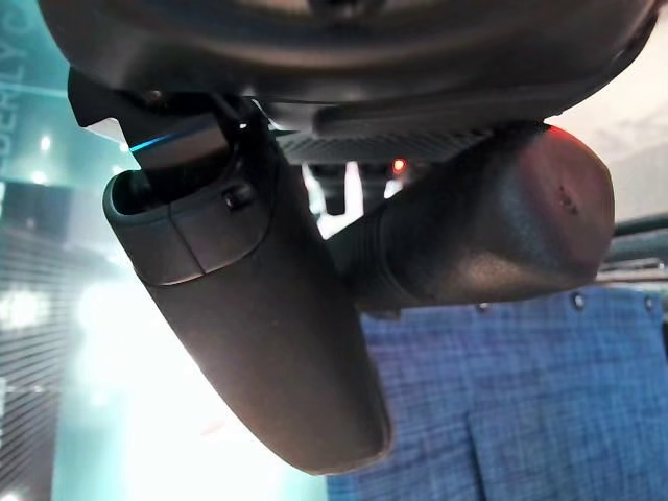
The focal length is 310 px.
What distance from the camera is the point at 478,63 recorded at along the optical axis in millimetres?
47

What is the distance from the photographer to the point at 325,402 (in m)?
0.072

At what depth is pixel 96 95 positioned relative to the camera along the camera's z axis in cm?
5.3

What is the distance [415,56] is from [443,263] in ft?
0.130

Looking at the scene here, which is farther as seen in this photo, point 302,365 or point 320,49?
point 302,365

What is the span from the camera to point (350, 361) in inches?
2.85

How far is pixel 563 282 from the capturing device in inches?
2.32

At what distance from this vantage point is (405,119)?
0.188 ft

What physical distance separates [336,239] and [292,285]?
0.144 ft

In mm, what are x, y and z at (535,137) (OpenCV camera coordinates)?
(40, -24, 62)

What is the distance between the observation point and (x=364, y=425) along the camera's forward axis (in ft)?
0.253

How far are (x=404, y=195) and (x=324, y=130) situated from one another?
0.032m

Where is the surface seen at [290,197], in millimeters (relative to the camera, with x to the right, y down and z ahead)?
(-9, -13, 63)

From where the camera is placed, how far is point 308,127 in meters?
0.061

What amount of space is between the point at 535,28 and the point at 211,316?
70mm

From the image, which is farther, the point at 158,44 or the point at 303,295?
the point at 303,295

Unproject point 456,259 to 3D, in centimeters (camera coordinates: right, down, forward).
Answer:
(2.6, 0.0, 6.5)

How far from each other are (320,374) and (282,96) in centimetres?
5.5

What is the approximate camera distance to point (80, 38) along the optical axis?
0.042 metres

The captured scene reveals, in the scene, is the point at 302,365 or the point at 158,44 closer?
the point at 158,44

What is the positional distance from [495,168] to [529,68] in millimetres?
17
